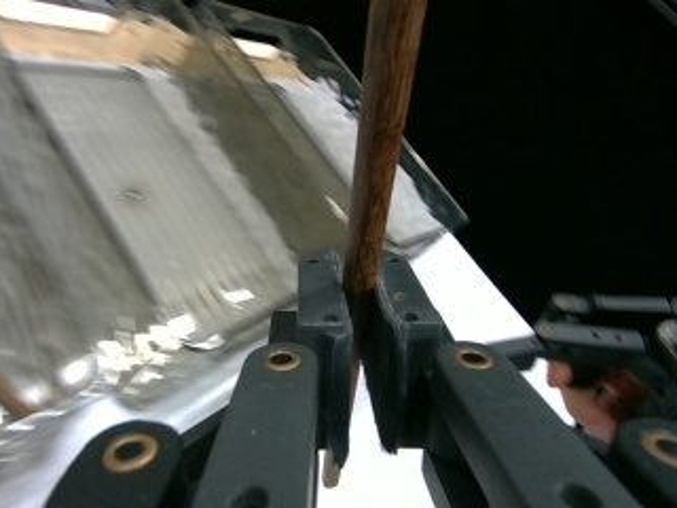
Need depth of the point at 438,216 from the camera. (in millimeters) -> ~451 mm
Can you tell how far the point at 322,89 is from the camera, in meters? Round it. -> ~0.50 m
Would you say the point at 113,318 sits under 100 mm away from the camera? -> no
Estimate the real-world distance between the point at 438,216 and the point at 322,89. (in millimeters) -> ~190 mm
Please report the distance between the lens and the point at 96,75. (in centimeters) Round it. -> ~35 cm
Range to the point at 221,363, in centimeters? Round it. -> ~27 cm
